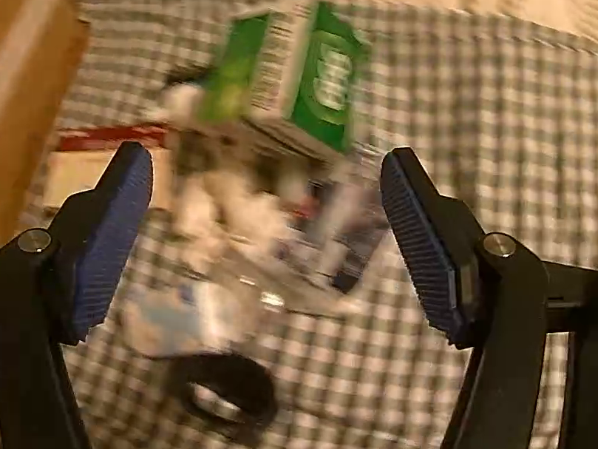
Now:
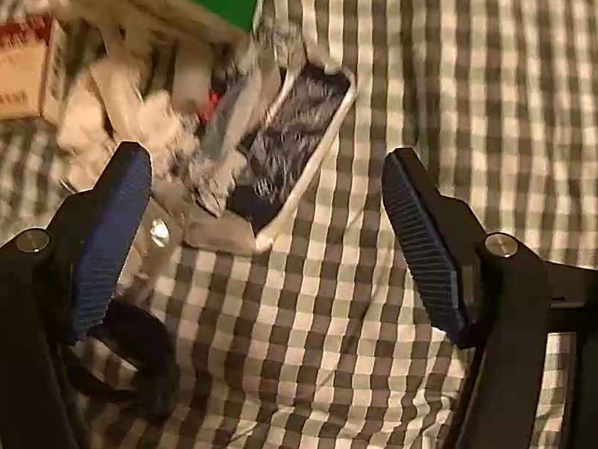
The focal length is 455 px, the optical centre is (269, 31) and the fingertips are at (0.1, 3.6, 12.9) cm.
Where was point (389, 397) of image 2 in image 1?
[435, 418]
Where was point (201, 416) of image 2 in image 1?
[289, 441]
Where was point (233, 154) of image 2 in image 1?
[331, 244]
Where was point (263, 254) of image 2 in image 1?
[348, 316]
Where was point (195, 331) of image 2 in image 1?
[295, 374]
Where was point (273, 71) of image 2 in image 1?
[364, 184]
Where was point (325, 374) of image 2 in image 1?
[388, 402]
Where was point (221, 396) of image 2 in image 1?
[307, 424]
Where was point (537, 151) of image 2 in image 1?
[548, 237]
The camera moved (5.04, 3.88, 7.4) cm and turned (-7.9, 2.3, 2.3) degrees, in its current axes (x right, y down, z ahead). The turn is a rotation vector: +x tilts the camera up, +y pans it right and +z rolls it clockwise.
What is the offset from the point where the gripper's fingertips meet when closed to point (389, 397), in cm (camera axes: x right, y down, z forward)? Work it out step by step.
Match in image 1: (435, 418)
Lens distortion: too large to triangulate
Depth by eye: about 16.7 cm
Right of the camera: about 6.1 cm
Down from the camera: about 18.4 cm
From the fingertips = (right, down, depth) - fingertips = (6.1, 18.4, 16.7) - (0.1, 3.6, 12.9) = (6.0, 14.8, 3.8) cm
Between the fingers? no
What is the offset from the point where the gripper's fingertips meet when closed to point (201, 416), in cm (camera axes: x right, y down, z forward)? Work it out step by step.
Match in image 1: (289, 441)
Lens distortion: too large to triangulate
Depth by eye: about 17.2 cm
Right of the camera: about -3.6 cm
Down from the camera: about 20.2 cm
From the fingertips = (right, down, depth) - fingertips = (-3.6, 20.2, 17.2) - (0.1, 3.6, 12.9) = (-3.7, 16.6, 4.3) cm
Between the fingers? no
